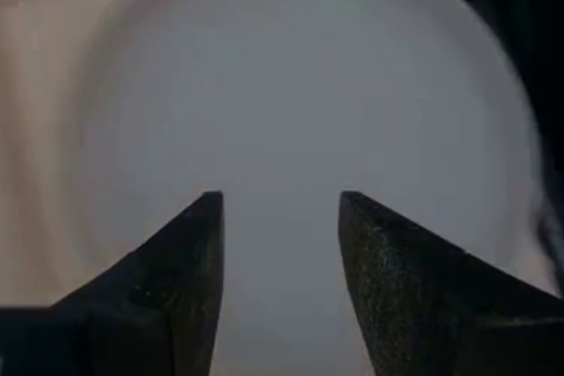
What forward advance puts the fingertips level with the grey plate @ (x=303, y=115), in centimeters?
Approximately 10.6 cm
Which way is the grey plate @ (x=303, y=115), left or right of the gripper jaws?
Right
